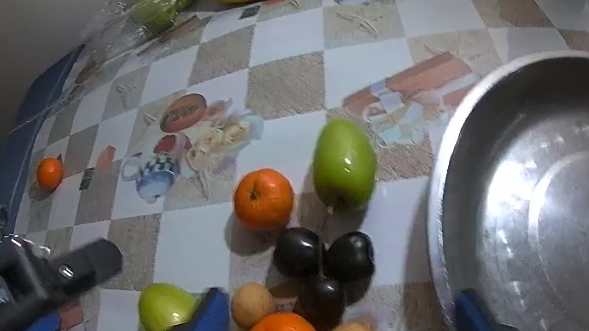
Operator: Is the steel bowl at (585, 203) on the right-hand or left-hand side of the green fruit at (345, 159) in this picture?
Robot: right
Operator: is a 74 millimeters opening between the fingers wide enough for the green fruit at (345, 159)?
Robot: yep
